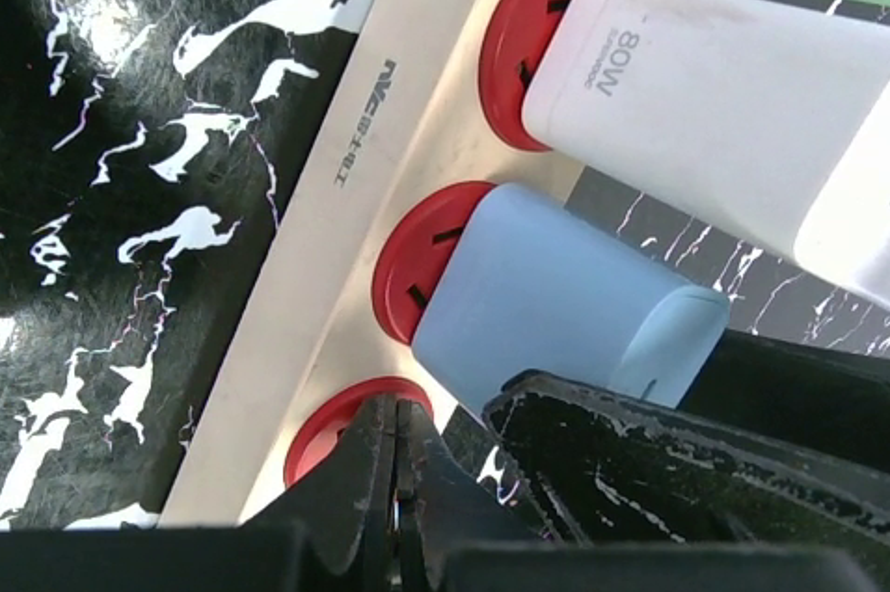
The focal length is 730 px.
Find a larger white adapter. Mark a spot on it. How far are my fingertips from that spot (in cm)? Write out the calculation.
Where the fingertips would meet: pixel (395, 410), depth ≈ 14.9 cm
Larger white adapter: pixel (831, 140), depth ≈ 8.8 cm
Forward = object depth - fingertip depth = 8.8 - 14.9 = -6.1 cm
Right of the fingertips ≈ 5.4 cm
Down from the fingertips ≈ -4.1 cm
Straight-line distance = sqrt(forward^2 + right^2 + down^2) = sqrt((-6.1)^2 + 5.4^2 + (-4.1)^2) = 9.1 cm
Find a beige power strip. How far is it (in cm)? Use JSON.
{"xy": [404, 133], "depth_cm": 12.7}
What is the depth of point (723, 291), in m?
0.275
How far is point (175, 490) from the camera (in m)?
0.171
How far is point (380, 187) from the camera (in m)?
0.130
